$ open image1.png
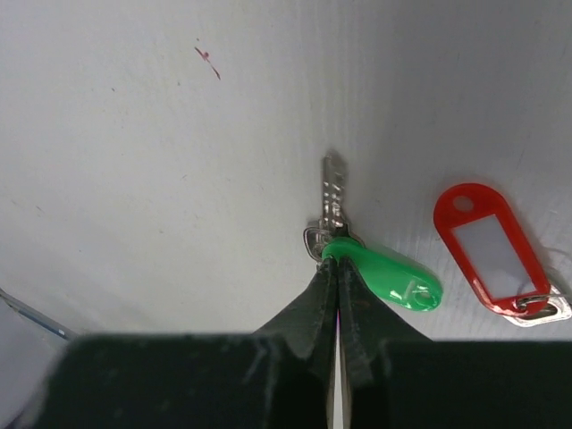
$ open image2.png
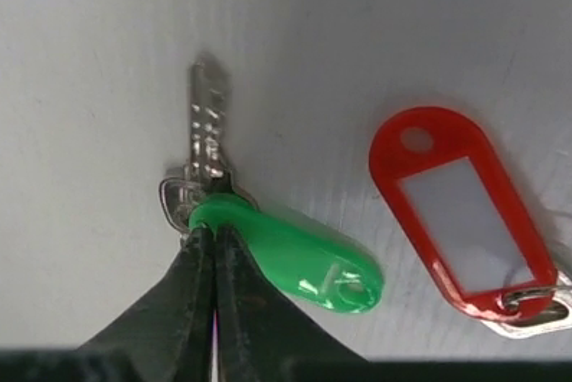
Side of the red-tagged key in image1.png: right.
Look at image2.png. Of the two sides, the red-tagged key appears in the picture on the right.
